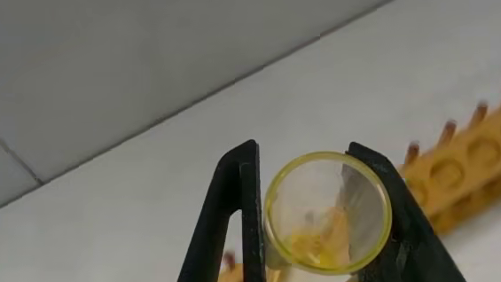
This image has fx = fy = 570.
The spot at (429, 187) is 8.4 cm above the work surface.
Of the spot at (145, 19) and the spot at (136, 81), the spot at (145, 19) is higher.
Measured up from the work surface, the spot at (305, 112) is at 0.0 cm.
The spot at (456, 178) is 8.1 cm above the work surface.
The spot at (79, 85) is 9.4 cm above the work surface.
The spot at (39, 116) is 8.4 cm above the work surface.
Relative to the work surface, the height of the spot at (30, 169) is 3.0 cm.
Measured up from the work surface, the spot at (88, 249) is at 0.0 cm.
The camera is 42.7 cm above the work surface.
